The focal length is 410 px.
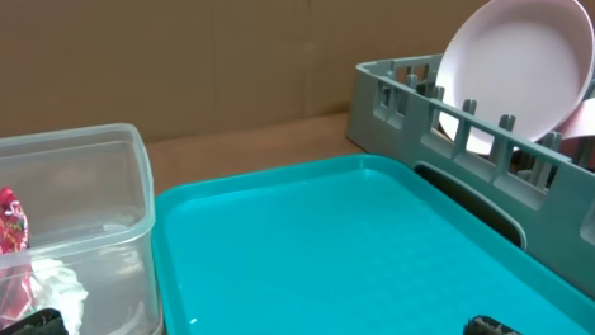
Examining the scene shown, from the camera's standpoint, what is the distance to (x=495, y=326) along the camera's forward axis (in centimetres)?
8.6

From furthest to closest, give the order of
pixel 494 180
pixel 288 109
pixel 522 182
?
1. pixel 288 109
2. pixel 494 180
3. pixel 522 182

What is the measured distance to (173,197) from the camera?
17.09 inches

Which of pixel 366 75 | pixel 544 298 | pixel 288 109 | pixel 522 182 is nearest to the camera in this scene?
pixel 544 298

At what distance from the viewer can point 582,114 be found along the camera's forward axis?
1.417 ft

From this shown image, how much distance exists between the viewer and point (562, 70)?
451mm

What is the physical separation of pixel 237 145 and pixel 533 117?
1.190 ft

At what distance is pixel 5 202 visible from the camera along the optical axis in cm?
31.5

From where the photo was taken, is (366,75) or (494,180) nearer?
(494,180)

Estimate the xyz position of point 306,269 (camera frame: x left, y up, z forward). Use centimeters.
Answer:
(-0.7, -9.0, 35.9)

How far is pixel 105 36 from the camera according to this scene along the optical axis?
1.687 feet

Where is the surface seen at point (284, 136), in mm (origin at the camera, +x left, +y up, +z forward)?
(20, 46, 621)

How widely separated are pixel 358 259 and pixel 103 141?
0.255 m

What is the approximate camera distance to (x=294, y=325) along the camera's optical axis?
30.5cm

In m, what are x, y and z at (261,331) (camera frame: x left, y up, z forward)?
(0.026, -0.121, 0.298)

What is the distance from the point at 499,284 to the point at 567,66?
0.248m

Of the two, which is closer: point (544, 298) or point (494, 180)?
point (544, 298)

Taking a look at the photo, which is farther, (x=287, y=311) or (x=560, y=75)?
(x=560, y=75)

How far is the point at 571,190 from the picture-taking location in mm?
336

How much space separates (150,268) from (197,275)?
9.3 cm

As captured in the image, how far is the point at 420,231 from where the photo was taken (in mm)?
413

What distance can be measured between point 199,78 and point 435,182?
1.135ft

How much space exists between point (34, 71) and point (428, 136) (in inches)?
19.09
